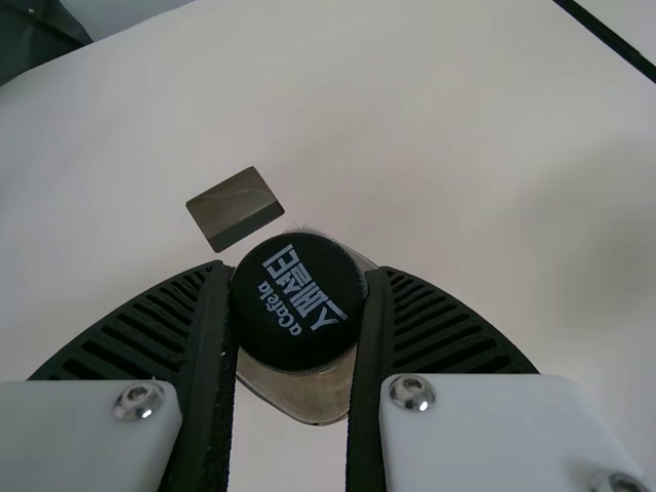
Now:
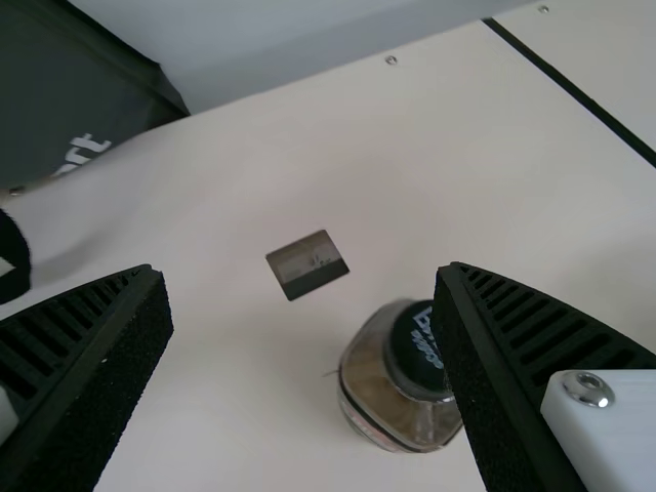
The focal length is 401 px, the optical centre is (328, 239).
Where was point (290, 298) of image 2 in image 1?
[218, 250]
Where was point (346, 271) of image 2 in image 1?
[282, 212]
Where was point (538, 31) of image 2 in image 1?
out of view
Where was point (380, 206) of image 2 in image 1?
[318, 134]
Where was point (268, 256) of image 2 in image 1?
[188, 204]
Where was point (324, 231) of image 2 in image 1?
[253, 168]
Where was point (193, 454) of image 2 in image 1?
hidden
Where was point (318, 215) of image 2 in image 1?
[245, 151]
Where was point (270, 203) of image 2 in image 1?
[187, 142]
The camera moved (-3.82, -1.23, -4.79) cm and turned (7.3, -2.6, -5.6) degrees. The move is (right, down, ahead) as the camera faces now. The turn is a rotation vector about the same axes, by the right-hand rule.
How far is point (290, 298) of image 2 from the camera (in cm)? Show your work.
Match in image 1: (218, 250)
Lens distortion: small
With the camera's turn undone = (218, 250) rotated by (-7.3, 2.6, 5.6) degrees = (233, 291)
Shift in x = 233 − 290 = -57 px
Pixels from centre = 233 − 328 = -95 px
Depth = (focal length × move right − pixels from centre × move ahead) ÷ shift = (401 × (-3.82) − (-95) × (-4.79)) ÷ (-57) = (-1531.82 − 455.05) ÷ (-57) = -1986.87 ÷ (-57) = 34.9 cm
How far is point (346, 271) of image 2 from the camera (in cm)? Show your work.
Match in image 1: (282, 212)
Lens distortion: small
With the camera's turn undone = (282, 212) rotated by (-7.3, 2.6, 5.6) degrees = (301, 260)
Shift in x = 301 − 346 = -45 px
Pixels from centre = 301 − 328 = -27 px
Depth = (focal length × move right − pixels from centre × move ahead) ÷ shift = (401 × (-3.82) − (-27) × (-4.79)) ÷ (-45) = (-1531.82 − 129.33) ÷ (-45) = -1661.15 ÷ (-45) = 36.9 cm
